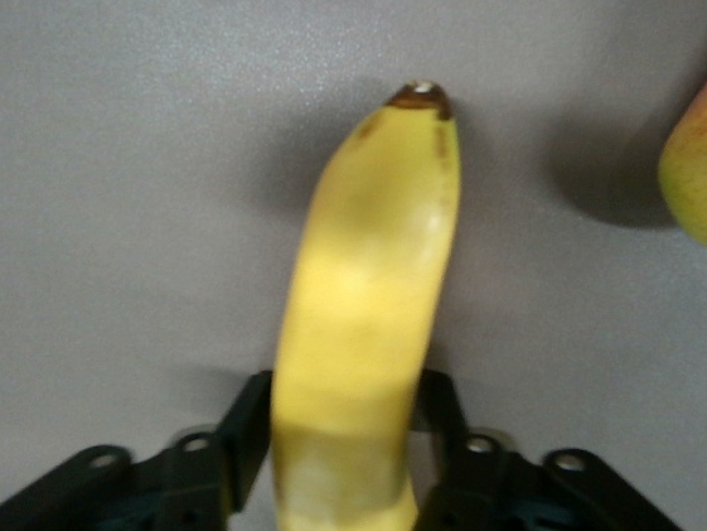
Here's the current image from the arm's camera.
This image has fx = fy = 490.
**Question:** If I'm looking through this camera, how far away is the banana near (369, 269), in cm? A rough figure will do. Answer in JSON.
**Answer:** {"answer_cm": 11}

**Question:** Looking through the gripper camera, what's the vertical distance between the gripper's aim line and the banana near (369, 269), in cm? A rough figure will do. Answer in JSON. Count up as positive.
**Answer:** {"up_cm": 6}

